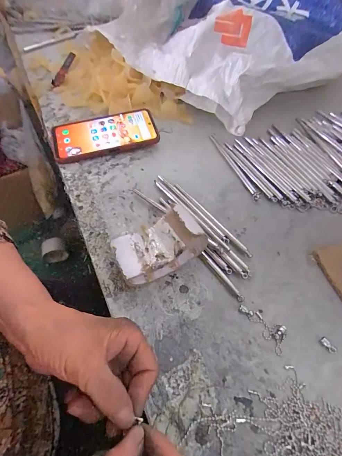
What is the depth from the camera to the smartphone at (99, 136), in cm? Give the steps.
Edges: (53, 146), (155, 125)
Physical size parallel to the image plane ≈ 16.7 cm
Apparent size = √((155 − 53)² + (146 − 125)²) = 104 px
Focal length ≈ 260 px
Depth = focal length × physical size / apparent size = 260 × 16.7 / 104 = 41.8 cm
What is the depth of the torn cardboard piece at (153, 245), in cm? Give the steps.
Edges: (119, 268), (198, 224)
Physical size parallel to the image plane ≈ 10.1 cm
Apparent size = √((198 − 119)² + (268 − 224)²) = 90 px
Depth = focal length × physical size / apparent size = 260 × 10.1 / 90 = 29.2 cm
